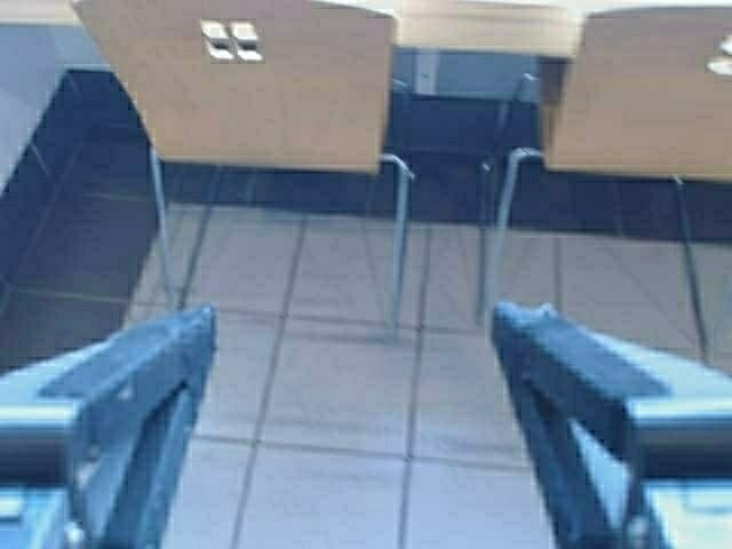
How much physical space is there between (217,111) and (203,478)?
2.093 ft

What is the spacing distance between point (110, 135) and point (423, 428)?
98.8cm

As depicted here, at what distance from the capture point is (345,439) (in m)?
1.361

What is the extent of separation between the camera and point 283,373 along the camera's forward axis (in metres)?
1.431

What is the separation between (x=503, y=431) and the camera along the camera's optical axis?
1.366m

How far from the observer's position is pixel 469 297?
1.515m

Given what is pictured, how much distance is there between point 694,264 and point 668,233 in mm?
87

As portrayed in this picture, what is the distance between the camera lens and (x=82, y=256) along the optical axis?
5.116ft

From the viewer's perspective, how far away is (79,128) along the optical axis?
5.665 ft

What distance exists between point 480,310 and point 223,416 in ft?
1.758

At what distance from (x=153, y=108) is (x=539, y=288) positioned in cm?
82.5

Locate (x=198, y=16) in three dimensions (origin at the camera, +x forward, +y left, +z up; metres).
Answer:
(0.903, 0.202, 0.334)

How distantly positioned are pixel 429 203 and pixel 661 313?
52.7 centimetres

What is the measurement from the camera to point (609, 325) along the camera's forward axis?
1.478 m

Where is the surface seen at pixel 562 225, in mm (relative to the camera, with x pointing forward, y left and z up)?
(1605, -410, 150)

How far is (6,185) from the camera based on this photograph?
1481 millimetres

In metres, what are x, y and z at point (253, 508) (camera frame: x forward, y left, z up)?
(1.298, 0.196, -0.363)

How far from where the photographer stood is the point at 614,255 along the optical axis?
1.561 m
